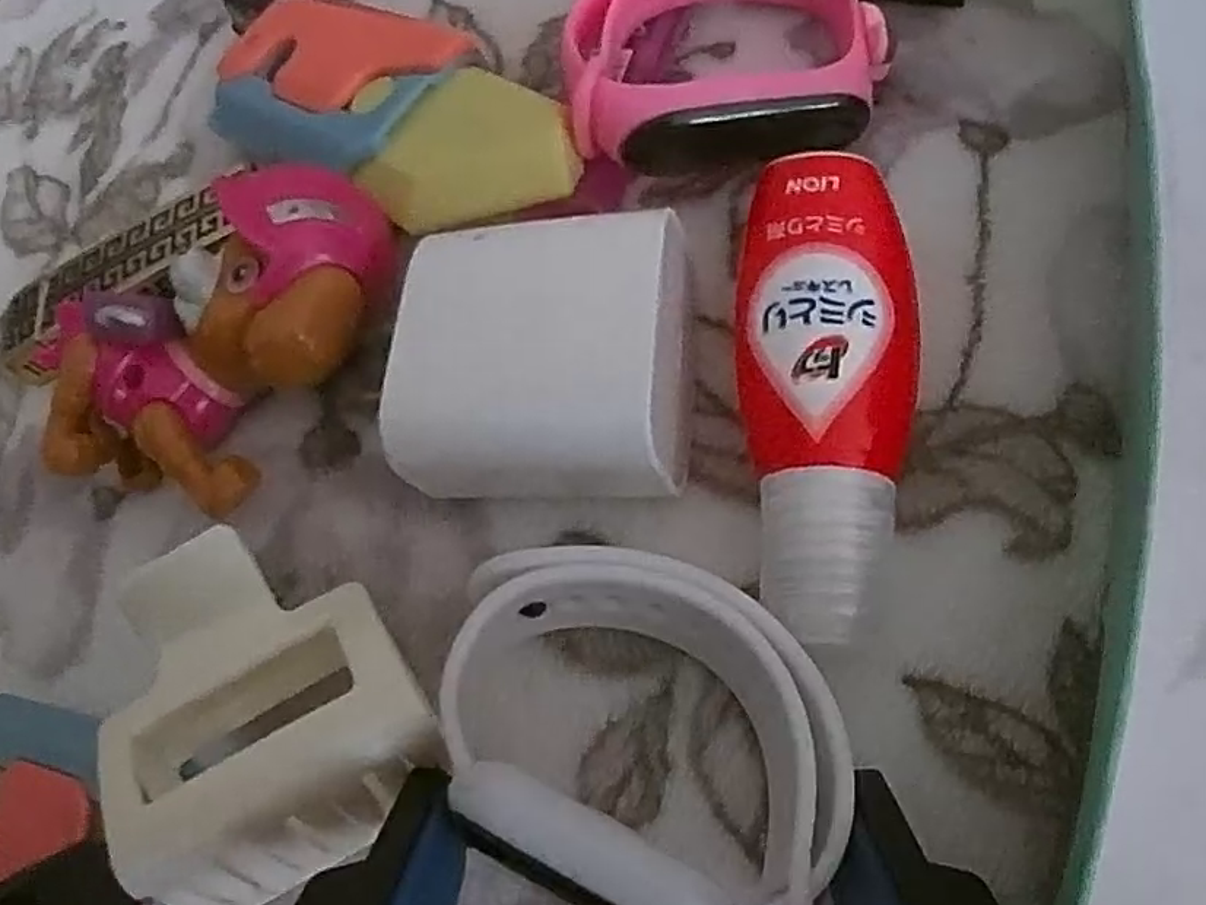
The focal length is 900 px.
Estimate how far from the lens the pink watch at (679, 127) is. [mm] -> Maybe 135 mm.
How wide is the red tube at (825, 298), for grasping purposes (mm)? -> Just about 25 mm.
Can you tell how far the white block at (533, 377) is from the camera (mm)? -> The camera is 124 mm from the white block at (533, 377).
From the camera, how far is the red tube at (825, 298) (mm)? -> It's about 123 mm away.
